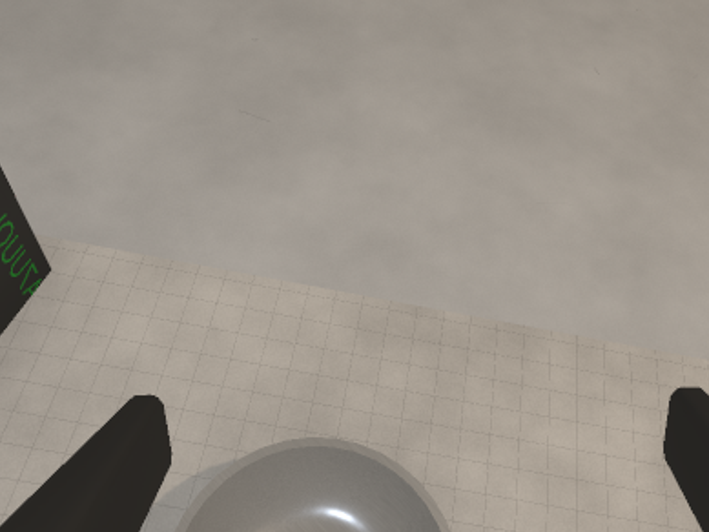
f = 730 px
Input: How far does point (x=387, y=507) lie from the point of view of this shot in centimetres? Return JSON.
Output: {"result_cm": 24.1}
Input: What's the distance from my viewpoint to point (x=657, y=268) in centimetres? Return JSON.
Output: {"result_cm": 32.1}
Input: Which lies at the greater depth: point (x=328, y=423) or point (x=71, y=139)? Return JSON.
Output: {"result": "point (x=71, y=139)"}
Input: Given point (x=4, y=439) and point (x=188, y=19), return the one farther from the camera. Return JSON.
Output: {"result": "point (x=188, y=19)"}
